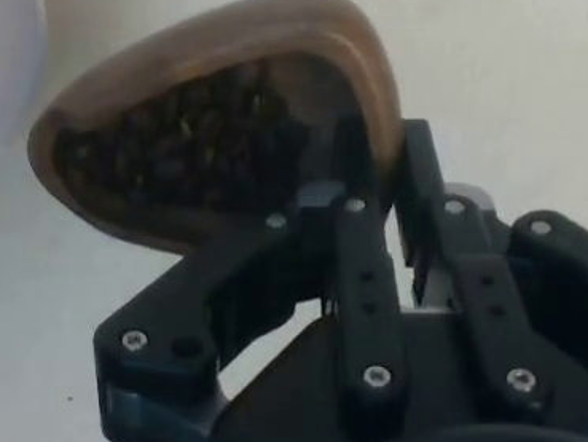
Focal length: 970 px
Operator: how far away is the surface at column 10, row 288 from the camera in this shot
I need it in inches.
Robot: It's about 17.1 inches away.
Operator: distance from the surface at column 10, row 288 to the surface at column 474, row 59, in inches?
Robot: ~8.9 inches
Operator: If I'm looking through this camera, how far away is the surface at column 533, row 90, in inches?
Robot: 17.5 inches, roughly.
Operator: Tell me how far into the scene the surface at column 474, row 59 sits, measured from the camera. I need it in inches.
Robot: The camera is 16.7 inches from the surface at column 474, row 59.
